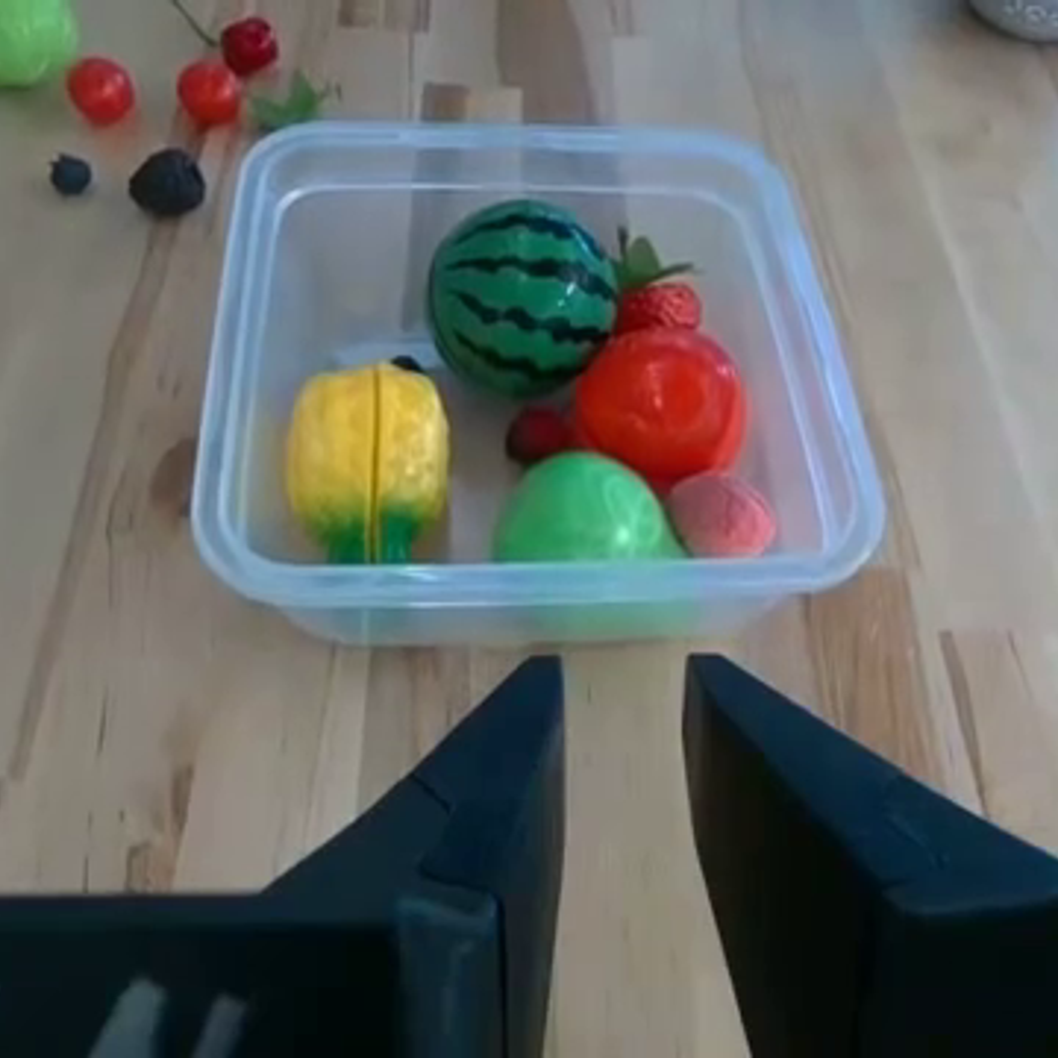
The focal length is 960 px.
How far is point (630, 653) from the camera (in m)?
0.293
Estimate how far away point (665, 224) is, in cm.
33.6
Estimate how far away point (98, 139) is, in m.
0.397
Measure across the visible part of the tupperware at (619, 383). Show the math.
True size ~ 17.2 cm
Endpoints: (210, 383), (847, 383)
Size in the image = 847 - 210 = 637 px
